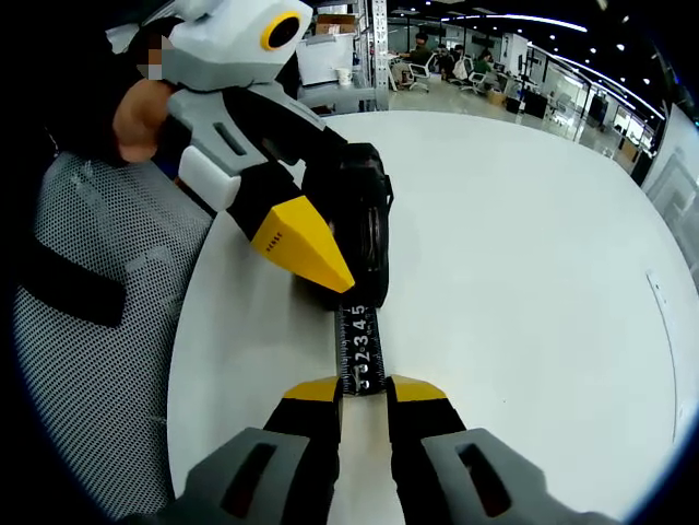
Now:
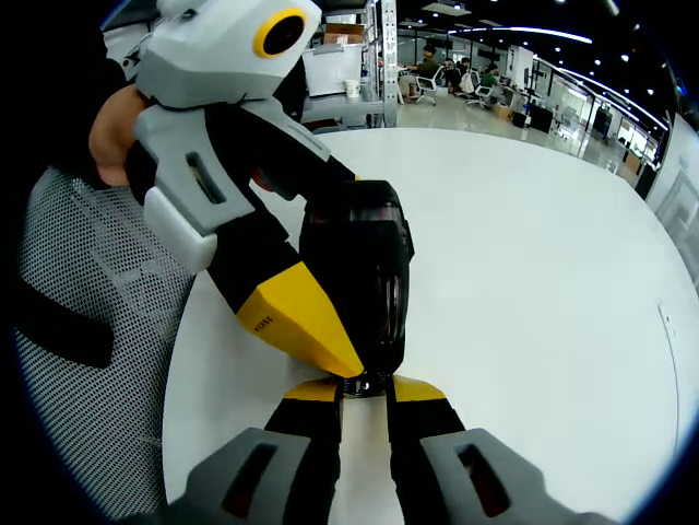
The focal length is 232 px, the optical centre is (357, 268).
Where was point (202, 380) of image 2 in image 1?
[211, 331]
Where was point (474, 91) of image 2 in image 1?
[467, 77]
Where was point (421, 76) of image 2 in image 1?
[413, 63]
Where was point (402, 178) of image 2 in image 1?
[392, 153]
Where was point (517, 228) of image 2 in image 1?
[499, 193]
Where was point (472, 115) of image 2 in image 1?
[465, 101]
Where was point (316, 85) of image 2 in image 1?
[309, 74]
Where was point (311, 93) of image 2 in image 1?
[304, 82]
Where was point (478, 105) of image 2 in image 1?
[472, 91]
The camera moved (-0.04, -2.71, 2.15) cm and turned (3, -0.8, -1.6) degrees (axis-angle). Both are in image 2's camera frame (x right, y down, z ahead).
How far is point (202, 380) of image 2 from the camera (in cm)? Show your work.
In image 1: (211, 331)
Lens distortion: too large to triangulate
Estimated depth ≈ 12.4 cm
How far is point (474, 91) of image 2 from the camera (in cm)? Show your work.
In image 1: (467, 77)
Lens distortion: too large to triangulate
Estimated depth ≈ 300.7 cm
